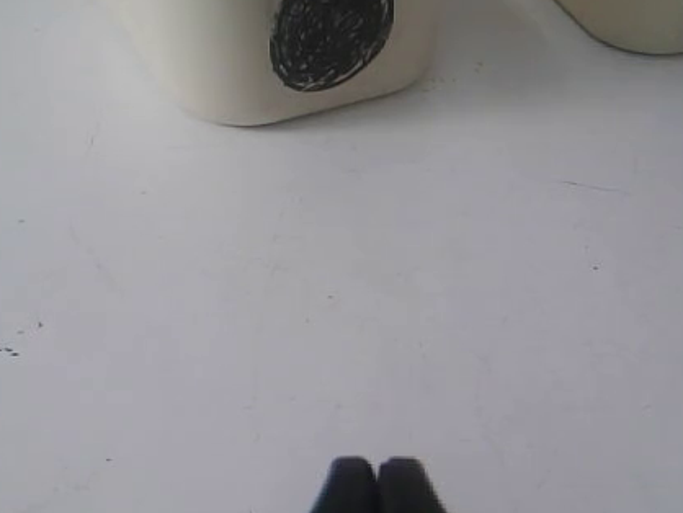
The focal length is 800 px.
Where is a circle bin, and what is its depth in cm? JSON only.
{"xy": [260, 35], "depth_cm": 36.8}
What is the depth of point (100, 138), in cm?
40.6
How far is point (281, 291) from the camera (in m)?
0.331
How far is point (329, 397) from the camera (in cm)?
29.2
